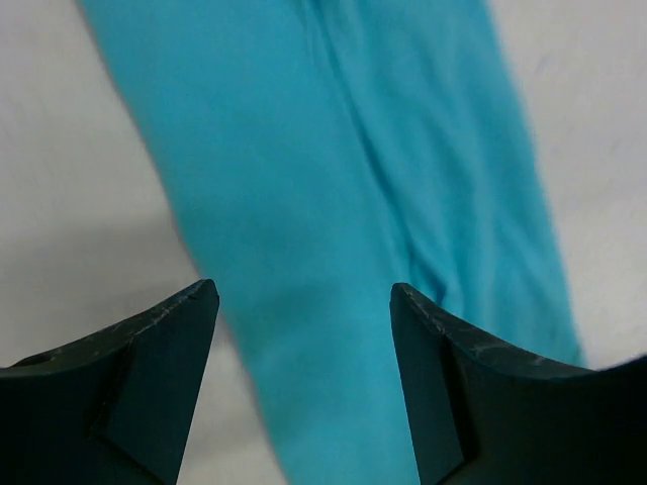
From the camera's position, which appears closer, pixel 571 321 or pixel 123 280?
pixel 123 280

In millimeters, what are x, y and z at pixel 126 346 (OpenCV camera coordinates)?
(-41, 21, 85)

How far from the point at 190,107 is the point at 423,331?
0.464ft

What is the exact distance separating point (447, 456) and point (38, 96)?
19.7cm

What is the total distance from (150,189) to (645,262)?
0.32 m

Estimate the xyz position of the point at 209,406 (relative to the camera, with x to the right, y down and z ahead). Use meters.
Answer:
(-0.053, 0.080, 0.196)

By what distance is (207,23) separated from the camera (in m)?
0.18

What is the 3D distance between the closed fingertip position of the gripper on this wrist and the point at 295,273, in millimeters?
49

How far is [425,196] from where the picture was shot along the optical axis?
0.21m

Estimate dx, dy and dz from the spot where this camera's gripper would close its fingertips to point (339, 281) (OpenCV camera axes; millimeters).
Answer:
(17, 1, 55)

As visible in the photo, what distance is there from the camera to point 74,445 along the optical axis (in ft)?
0.22

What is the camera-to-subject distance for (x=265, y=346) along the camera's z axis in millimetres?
200

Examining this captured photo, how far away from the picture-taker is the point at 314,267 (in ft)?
0.66

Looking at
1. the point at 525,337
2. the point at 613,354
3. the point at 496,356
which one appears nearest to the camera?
the point at 496,356

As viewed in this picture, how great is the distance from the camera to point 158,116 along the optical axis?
176 millimetres

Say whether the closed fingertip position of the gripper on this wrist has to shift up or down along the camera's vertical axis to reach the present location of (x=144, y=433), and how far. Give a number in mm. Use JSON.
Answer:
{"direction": "down", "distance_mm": 26}

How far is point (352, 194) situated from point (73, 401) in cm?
15.7

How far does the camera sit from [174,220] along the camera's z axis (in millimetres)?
183

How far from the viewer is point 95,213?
175 mm

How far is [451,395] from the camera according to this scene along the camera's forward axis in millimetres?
81

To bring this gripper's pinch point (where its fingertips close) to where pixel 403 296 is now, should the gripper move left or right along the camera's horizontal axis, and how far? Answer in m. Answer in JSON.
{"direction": "right", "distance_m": 0.033}

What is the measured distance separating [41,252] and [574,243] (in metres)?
0.30

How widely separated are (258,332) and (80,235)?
93 millimetres

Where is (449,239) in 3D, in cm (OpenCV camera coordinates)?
(7.4, -0.4, 22.0)

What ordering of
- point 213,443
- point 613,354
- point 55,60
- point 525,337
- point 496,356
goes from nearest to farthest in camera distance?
point 496,356, point 55,60, point 213,443, point 525,337, point 613,354

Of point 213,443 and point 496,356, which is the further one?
point 213,443

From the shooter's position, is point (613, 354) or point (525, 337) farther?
point (613, 354)
